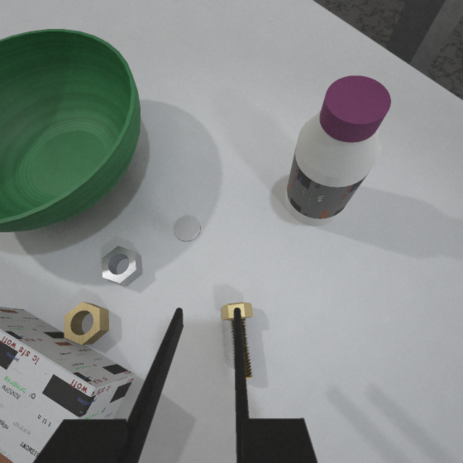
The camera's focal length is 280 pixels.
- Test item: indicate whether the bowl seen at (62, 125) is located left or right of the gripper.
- Left.
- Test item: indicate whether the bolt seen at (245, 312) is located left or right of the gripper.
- Right.
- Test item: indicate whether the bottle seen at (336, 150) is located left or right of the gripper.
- Right.
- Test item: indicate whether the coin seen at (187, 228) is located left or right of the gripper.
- Left.
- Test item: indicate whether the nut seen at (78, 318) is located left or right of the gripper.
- Left.
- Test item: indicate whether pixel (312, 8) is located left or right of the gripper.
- Right.
